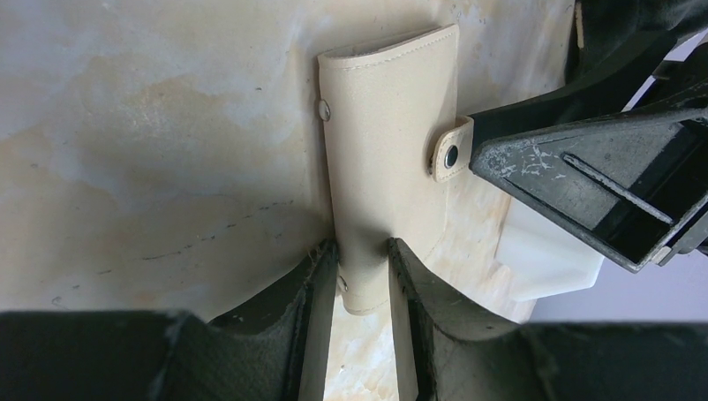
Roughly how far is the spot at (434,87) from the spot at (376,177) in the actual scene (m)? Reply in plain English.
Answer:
The estimated distance from the spot at (376,177) to the spot at (434,87) is 0.044 m.
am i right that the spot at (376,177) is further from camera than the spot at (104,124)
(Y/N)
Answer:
Y
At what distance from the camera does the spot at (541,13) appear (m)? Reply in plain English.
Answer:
From the lens, the spot at (541,13) is about 0.248 m away.
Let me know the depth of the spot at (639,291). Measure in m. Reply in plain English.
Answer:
From the viewpoint of this photo, the spot at (639,291) is 0.616 m away.
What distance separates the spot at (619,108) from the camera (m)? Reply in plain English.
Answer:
The distance from the camera to the spot at (619,108) is 0.190 m.
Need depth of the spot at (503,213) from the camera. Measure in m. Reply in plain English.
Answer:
The estimated depth of the spot at (503,213) from the camera is 0.322 m.
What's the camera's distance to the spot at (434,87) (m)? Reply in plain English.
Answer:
The range from the camera to the spot at (434,87) is 0.145 m.
